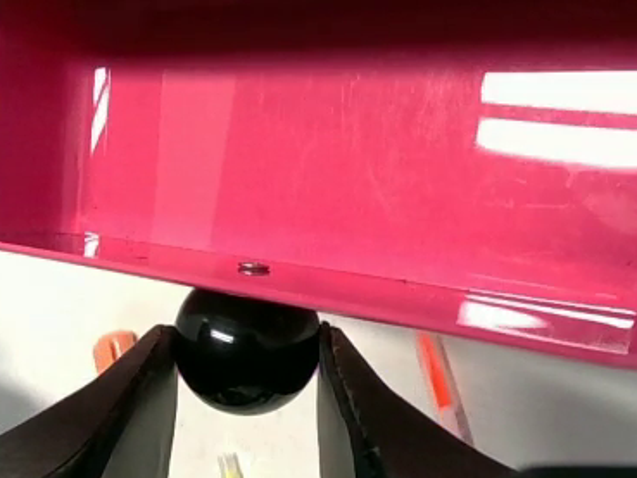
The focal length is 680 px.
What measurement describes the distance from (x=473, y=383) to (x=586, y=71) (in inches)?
7.01

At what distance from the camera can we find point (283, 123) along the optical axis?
0.475ft

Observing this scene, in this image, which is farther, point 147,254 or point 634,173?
point 147,254

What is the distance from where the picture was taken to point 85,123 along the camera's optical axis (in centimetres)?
18.6

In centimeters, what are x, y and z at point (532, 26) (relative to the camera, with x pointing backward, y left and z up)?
(-11.6, -3.6, 3.5)

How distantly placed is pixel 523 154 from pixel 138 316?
11.42 inches

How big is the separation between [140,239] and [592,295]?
0.110 m

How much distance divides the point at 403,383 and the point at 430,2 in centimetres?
19.2

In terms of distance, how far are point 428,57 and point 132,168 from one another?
0.085 metres

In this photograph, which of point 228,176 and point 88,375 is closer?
point 228,176

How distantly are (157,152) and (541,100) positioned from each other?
92 mm

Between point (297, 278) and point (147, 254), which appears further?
point (147, 254)

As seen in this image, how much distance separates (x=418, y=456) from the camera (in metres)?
0.080

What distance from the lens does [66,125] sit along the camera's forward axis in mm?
187

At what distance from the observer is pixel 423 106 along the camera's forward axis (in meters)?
0.129

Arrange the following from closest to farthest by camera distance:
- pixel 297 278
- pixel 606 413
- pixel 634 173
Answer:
pixel 634 173 → pixel 297 278 → pixel 606 413

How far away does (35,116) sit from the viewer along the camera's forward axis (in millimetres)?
181

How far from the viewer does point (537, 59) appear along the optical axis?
0.386ft

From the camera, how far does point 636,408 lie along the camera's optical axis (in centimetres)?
23.8

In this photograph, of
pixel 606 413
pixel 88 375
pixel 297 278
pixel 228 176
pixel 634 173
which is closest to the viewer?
pixel 634 173

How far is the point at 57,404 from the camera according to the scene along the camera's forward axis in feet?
0.316

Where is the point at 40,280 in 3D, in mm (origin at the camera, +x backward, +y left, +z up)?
(-420, 177, -26)

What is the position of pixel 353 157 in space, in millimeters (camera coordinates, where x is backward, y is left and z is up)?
(-137, -7, 16)
